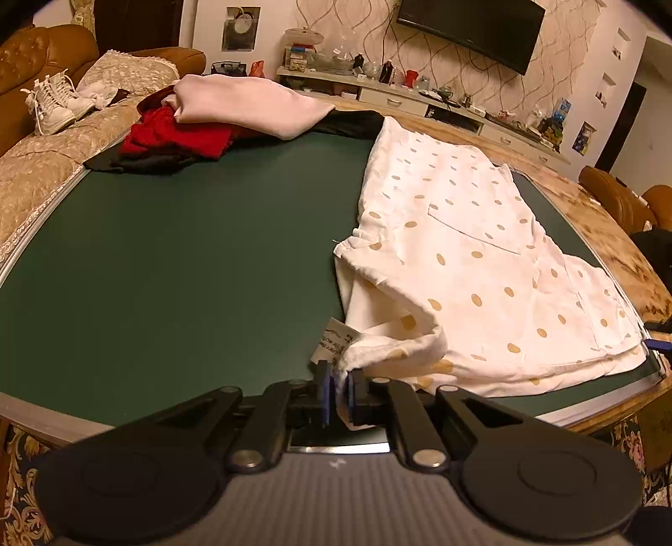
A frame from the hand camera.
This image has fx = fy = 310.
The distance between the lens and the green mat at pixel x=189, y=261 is 232 millimeters.
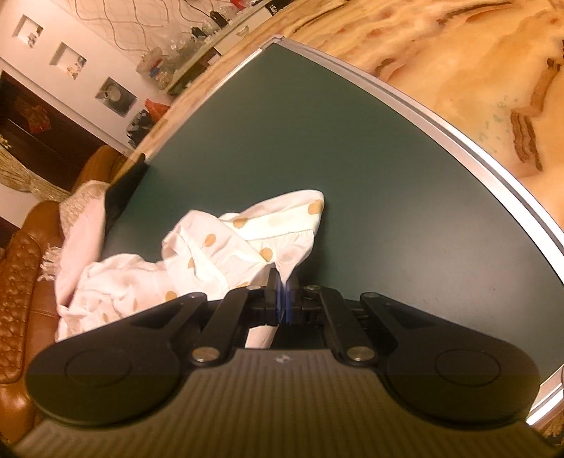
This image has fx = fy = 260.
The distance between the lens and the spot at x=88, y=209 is 536 millimeters.
